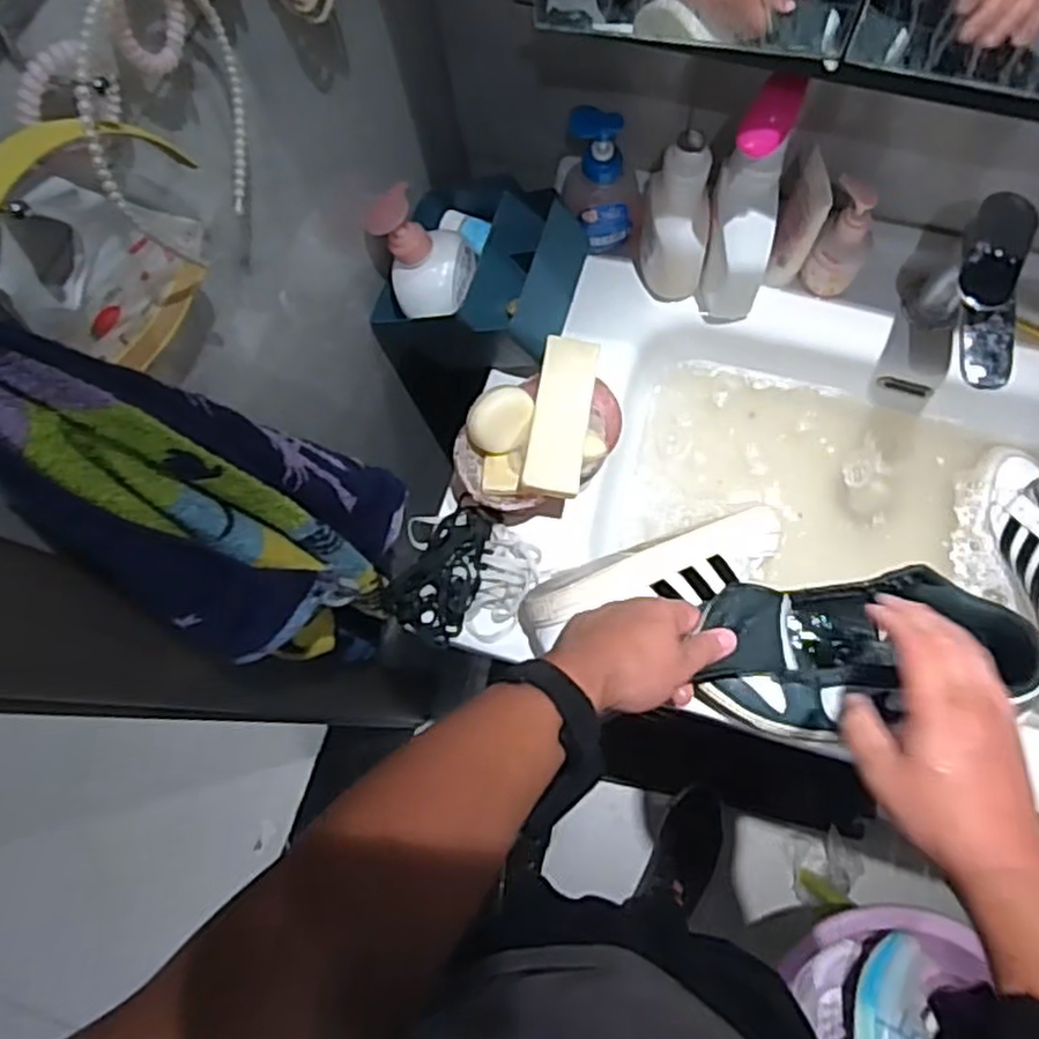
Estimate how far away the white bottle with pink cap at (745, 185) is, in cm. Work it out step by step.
Edges: (774, 76), (720, 323)
True size ~ 21.9 cm
Apparent size = sqrt((774 - 720)**2 + (323 - 76)**2) = 253 px
Focal length ~ 780 px
Distance = focal length * true size / apparent size = 780 * 21.9 / 253 = 67.5 cm
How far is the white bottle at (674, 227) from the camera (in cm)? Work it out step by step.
Edges: (689, 130), (664, 302)
True size ~ 16.1 cm
Apparent size = sqrt((689 - 664)**2 + (302 - 130)**2) = 174 px
Distance = focal length * true size / apparent size = 780 * 16.1 / 174 = 72.2 cm
